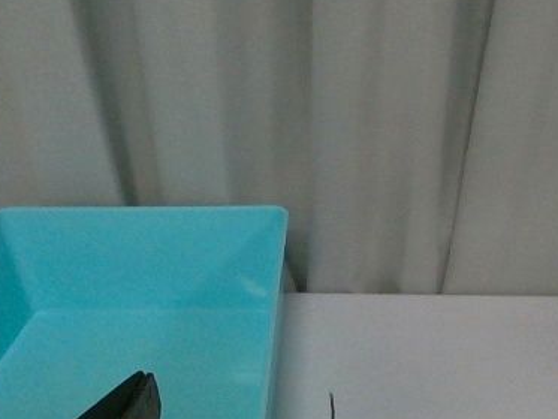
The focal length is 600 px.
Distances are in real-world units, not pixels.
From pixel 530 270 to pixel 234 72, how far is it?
31.5cm

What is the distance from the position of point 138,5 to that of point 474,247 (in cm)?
33.5

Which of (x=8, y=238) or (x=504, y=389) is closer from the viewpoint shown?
(x=504, y=389)

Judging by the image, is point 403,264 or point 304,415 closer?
point 304,415

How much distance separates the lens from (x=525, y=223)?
1.638 ft

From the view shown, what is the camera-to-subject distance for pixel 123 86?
48.0cm

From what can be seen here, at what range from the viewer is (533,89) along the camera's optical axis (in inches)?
17.02

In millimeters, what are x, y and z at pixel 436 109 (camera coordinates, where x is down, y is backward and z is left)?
(-77, -458, -122)

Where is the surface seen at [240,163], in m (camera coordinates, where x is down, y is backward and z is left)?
(-0.036, -0.494, 0.031)

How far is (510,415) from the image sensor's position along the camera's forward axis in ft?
1.37

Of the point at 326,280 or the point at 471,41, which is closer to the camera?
the point at 471,41

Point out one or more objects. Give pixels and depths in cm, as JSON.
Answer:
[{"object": "teal open box", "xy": [142, 213], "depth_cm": 49.7}]

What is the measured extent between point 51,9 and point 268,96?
16.0 cm

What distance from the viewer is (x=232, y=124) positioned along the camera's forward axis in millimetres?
475

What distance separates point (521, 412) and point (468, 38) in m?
0.28

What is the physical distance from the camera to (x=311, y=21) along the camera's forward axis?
1.458ft

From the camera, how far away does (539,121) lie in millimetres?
446

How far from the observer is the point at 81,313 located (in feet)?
1.78
